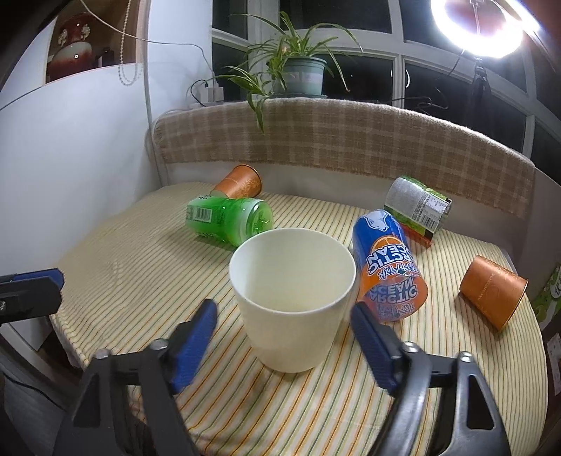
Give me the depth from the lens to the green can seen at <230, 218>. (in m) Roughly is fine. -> About 0.25 m
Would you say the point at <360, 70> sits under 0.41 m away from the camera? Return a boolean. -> False
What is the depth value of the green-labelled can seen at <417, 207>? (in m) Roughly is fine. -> About 0.26 m
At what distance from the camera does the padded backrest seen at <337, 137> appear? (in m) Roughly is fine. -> About 0.34 m
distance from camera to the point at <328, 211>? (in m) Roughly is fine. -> About 0.37 m
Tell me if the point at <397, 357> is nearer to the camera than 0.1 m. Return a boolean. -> True
